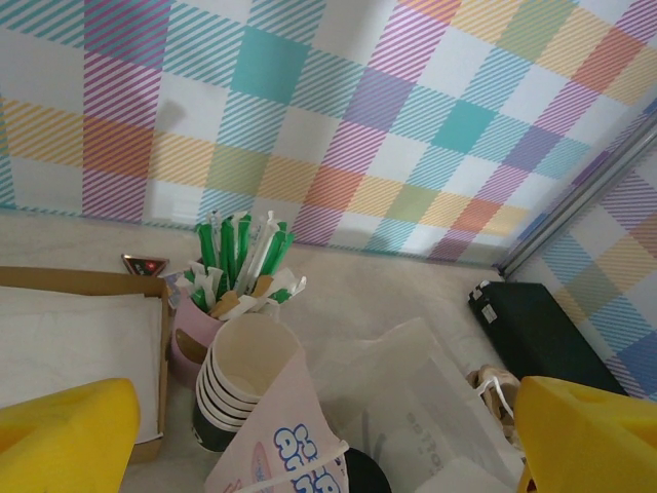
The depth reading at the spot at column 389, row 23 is 53.5 cm.
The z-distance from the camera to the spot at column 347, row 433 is 41.5 cm.
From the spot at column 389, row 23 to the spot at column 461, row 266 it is 61.1 cm.
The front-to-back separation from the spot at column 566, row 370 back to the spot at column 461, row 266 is 25.2 cm.
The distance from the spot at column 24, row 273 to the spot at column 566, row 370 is 85.7 cm.
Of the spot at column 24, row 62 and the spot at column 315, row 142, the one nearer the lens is the spot at column 24, row 62.
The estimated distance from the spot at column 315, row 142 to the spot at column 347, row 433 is 43.1 cm.
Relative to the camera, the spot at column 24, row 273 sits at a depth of 48.1 cm.
